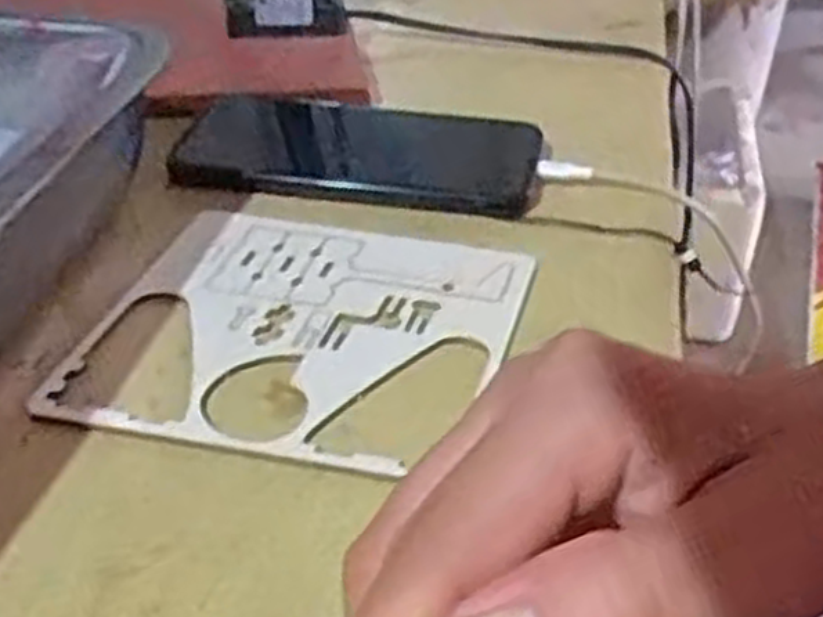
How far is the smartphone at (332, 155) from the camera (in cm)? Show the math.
Edge pixels: (176, 141), (541, 177)
Real size parallel to the image plane ≈ 17.0 cm
Apparent size = √((541 - 176)² + (177 - 141)²) = 367 px
Focal length ≈ 1090 px
Depth = focal length × real size / apparent size = 1090 × 17.0 / 367 = 50.5 cm
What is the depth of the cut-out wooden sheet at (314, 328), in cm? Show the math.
Edge pixels: (28, 410), (536, 264)
Real size parallel to the image plane ≈ 19.3 cm
Apparent size = √((536 - 28)² + (410 - 264)²) = 529 px
Depth = focal length × real size / apparent size = 1090 × 19.3 / 529 = 39.8 cm
